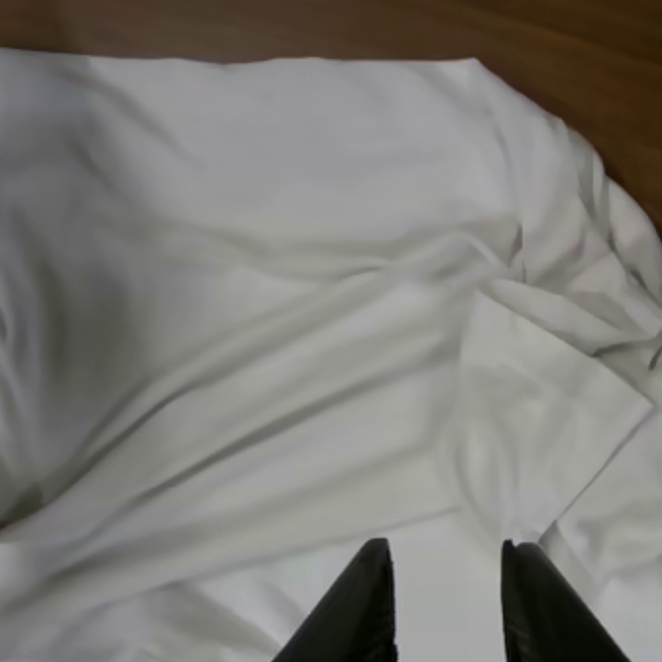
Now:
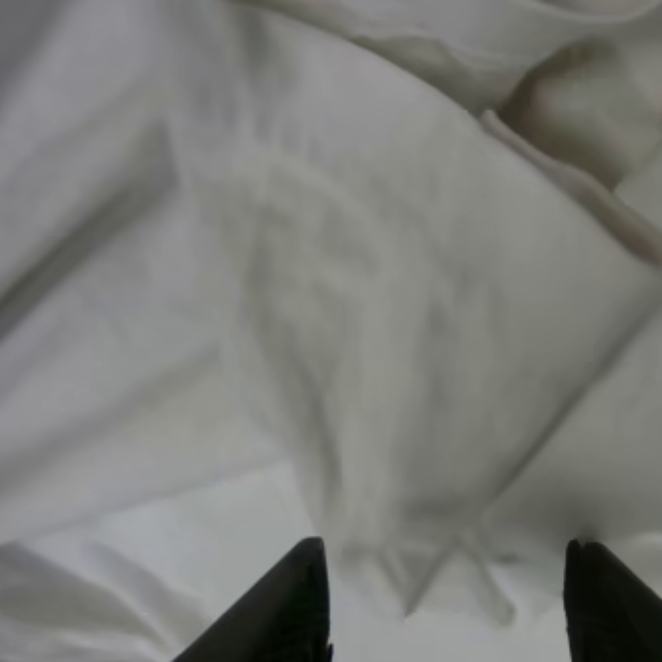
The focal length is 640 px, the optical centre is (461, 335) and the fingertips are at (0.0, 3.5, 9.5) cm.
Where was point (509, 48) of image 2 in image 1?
[599, 339]
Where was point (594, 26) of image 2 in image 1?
[630, 339]
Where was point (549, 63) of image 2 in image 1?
[608, 347]
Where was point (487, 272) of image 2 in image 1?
[590, 401]
